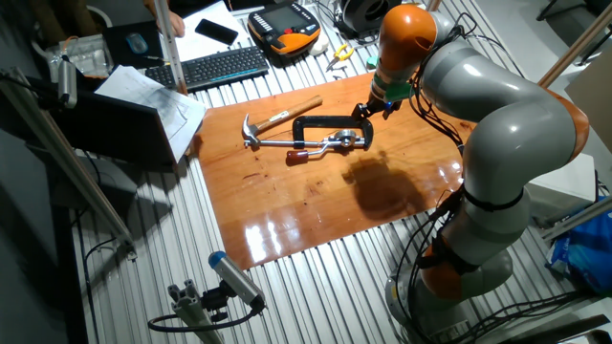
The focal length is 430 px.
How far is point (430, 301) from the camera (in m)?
0.999
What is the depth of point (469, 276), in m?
0.923
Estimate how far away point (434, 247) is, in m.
0.963
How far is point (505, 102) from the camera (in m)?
0.804
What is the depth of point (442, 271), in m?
0.942
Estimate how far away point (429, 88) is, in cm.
88.7
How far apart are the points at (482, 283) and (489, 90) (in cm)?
42.4
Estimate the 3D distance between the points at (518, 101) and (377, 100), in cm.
46.9
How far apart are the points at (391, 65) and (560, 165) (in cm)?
45.4
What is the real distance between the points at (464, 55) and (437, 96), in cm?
9.0
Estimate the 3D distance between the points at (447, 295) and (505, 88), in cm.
46.2
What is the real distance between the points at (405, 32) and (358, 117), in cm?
35.2
